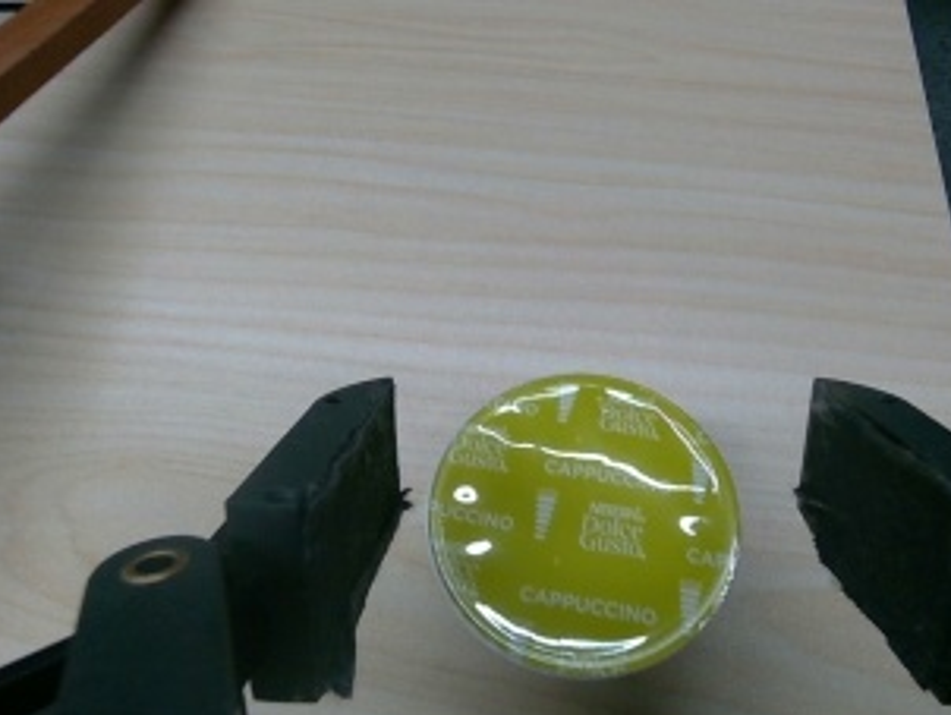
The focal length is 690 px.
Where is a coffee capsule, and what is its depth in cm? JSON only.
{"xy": [584, 524], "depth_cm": 11.4}
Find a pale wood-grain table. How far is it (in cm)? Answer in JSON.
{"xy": [536, 190], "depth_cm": 19.9}
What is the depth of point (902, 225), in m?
0.19
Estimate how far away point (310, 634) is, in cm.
6.8
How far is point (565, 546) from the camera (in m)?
0.11
